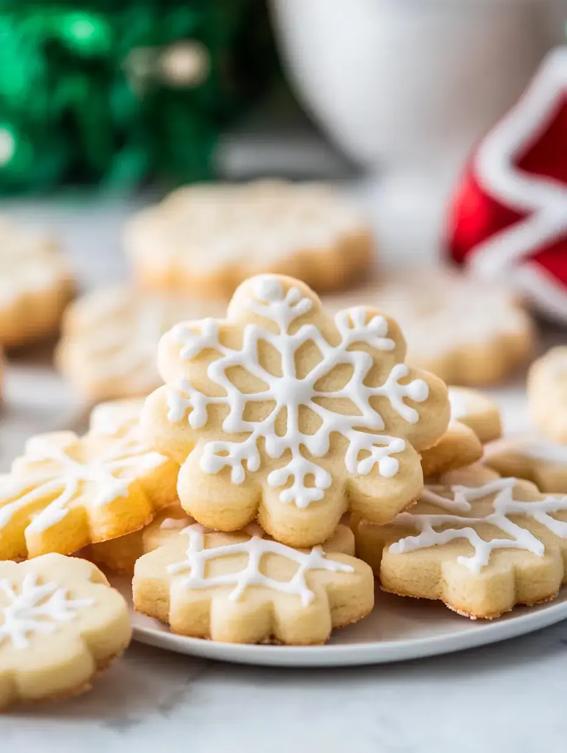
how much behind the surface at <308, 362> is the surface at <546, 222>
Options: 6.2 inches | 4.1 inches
6.2 inches
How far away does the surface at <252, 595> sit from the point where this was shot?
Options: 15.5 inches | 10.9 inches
15.5 inches
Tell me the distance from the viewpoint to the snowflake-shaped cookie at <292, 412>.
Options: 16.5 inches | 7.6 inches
16.5 inches
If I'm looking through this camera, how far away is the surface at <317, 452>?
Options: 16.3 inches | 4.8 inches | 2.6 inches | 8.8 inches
16.3 inches
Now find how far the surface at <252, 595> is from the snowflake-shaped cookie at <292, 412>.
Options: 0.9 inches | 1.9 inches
1.9 inches
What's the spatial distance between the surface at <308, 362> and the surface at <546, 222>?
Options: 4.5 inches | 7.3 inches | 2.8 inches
7.3 inches
